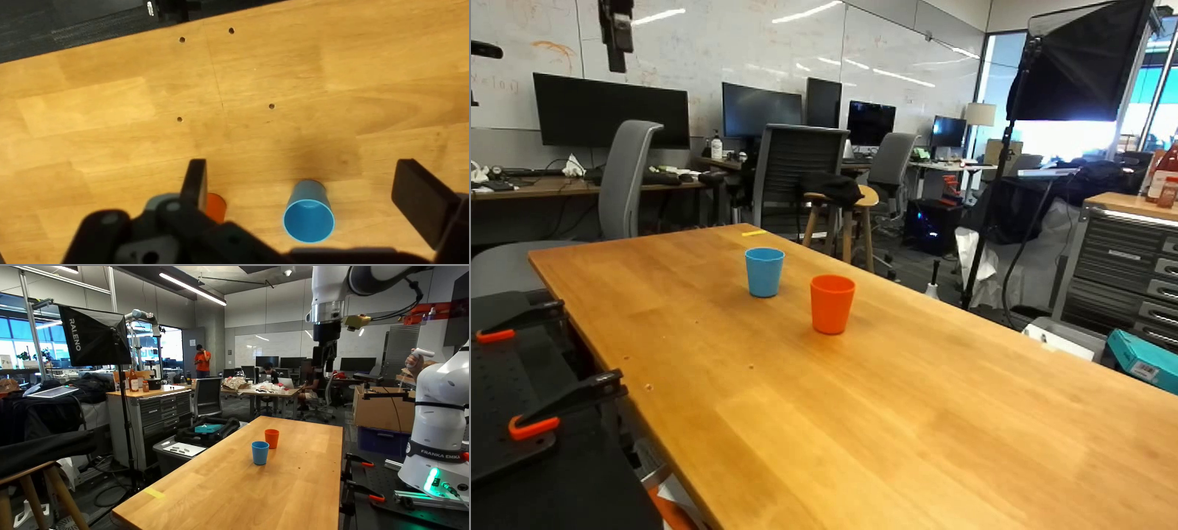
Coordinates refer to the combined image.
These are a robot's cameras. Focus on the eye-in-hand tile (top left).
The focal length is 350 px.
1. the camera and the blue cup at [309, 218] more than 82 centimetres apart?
Nope.
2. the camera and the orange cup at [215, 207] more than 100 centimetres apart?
Nope.
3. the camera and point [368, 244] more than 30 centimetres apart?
Yep.
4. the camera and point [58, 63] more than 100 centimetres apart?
Nope.
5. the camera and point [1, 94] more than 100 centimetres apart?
Nope.
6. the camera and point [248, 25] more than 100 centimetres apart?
Nope.
